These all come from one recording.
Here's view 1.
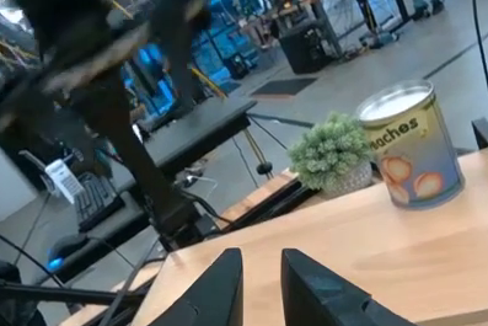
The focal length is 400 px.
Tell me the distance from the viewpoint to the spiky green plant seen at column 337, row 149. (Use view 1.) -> 66.4 cm.
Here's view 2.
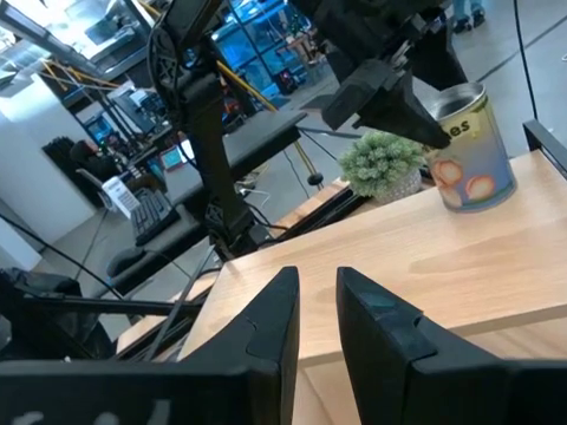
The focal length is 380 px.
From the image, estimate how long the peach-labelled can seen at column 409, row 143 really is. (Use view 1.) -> 11.5 cm.
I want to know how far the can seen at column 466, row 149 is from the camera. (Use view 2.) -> 32.1 cm.
